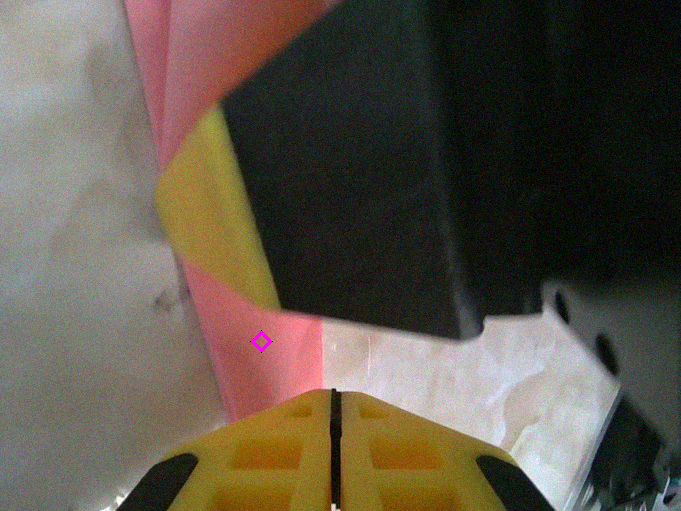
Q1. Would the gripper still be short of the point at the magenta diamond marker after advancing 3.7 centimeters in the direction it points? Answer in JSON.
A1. {"answer": false}

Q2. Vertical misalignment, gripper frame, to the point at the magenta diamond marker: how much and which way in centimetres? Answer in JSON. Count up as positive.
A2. {"up_cm": 0.6}

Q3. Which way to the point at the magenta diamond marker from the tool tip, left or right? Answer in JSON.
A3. {"answer": "left"}

